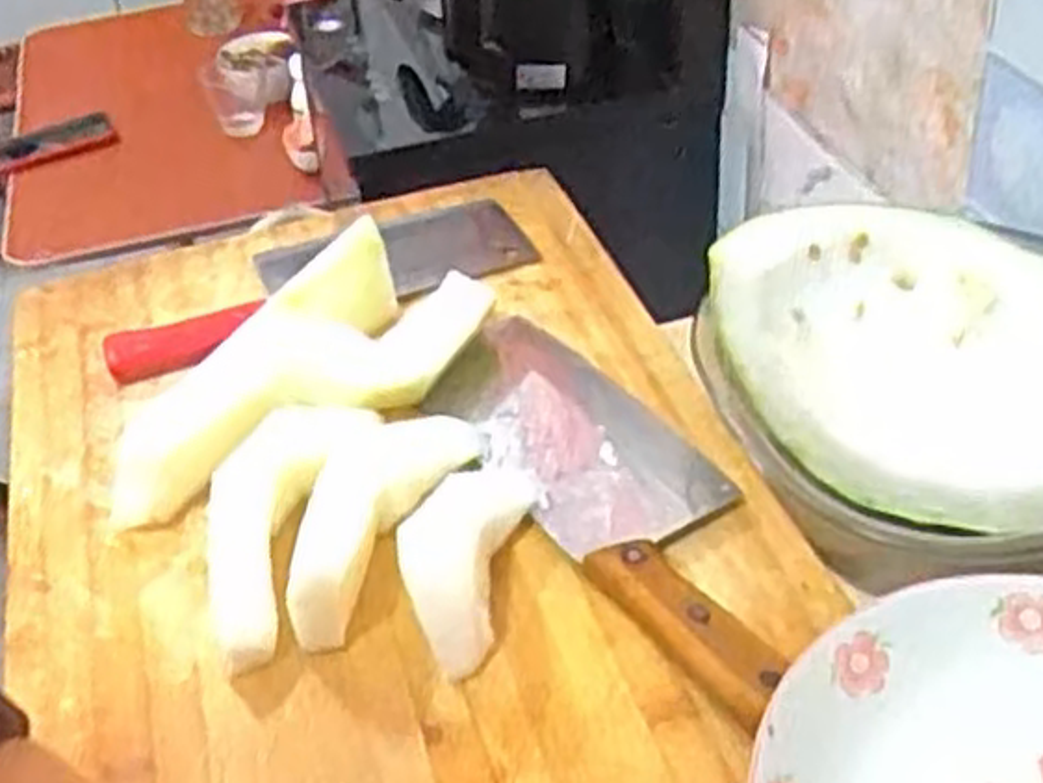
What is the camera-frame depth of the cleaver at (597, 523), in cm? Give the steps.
Edges: (460, 355), (781, 677)
True span across the view ~ 21.8 cm
Span in pixels = sqrt((781 - 460)**2 + (677 - 355)**2) = 455 px
Focal length ~ 1240 px
Distance = focal length * true span / span in pixels = 1240 * 21.8 / 455 = 59.4 cm
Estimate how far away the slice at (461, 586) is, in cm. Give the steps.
Edges: (505, 467), (445, 678)
True span across the view ~ 10.0 cm
Span in pixels = sqrt((505 - 445)**2 + (678 - 467)**2) = 219 px
Distance = focal length * true span / span in pixels = 1240 * 10.0 / 219 = 56.6 cm
